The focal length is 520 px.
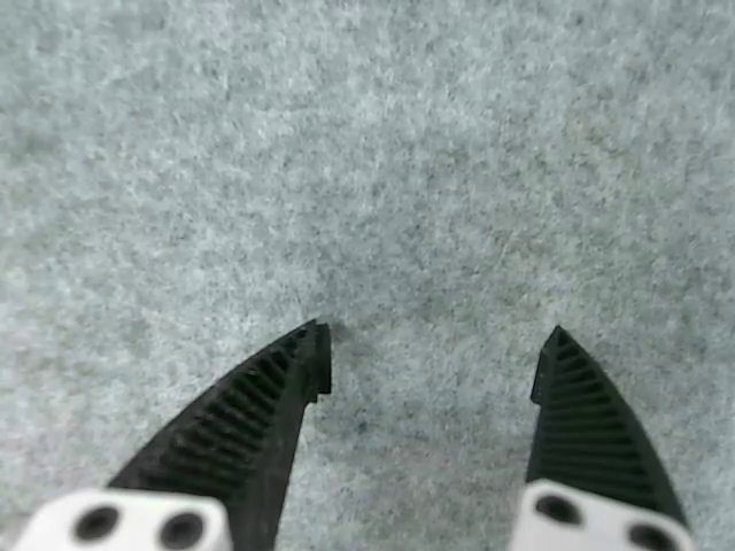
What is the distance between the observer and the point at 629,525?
7.0cm

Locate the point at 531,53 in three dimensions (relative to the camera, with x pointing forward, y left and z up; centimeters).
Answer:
(11.2, -3.7, 4.6)

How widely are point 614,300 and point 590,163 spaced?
0.113ft

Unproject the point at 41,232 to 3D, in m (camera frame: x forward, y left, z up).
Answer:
(0.113, 0.069, 0.008)

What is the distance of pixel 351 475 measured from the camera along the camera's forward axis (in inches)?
5.26

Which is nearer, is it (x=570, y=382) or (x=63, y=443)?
(x=570, y=382)

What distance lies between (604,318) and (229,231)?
9.3 centimetres

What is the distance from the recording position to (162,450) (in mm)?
86

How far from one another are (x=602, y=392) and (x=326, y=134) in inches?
2.99

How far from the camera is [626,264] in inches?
4.99

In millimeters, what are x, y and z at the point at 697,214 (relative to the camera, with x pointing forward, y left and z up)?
(125, -80, 13)

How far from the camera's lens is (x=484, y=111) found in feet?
0.376

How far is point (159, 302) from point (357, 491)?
0.069 meters

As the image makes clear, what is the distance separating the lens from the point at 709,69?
0.117m

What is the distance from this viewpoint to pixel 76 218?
0.113m

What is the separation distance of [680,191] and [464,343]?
0.062m

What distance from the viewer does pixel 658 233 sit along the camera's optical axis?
126 mm

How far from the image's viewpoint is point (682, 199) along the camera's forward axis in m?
0.124

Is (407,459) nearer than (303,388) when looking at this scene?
No
